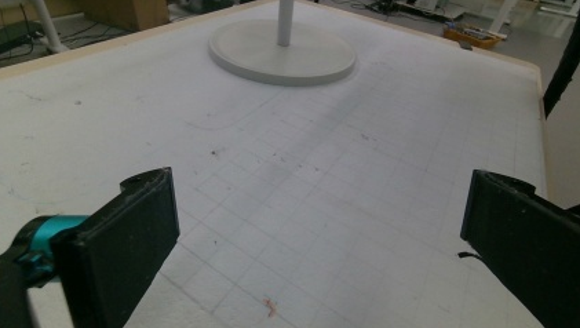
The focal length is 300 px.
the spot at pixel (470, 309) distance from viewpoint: 0.18 m
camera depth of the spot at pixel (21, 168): 0.22 m
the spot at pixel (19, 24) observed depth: 1.71 m
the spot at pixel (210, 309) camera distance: 0.16 m
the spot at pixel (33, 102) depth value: 0.28 m
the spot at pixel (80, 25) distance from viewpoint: 1.95 m
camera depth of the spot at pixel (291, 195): 0.23 m
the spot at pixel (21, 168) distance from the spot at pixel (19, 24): 2.17 m
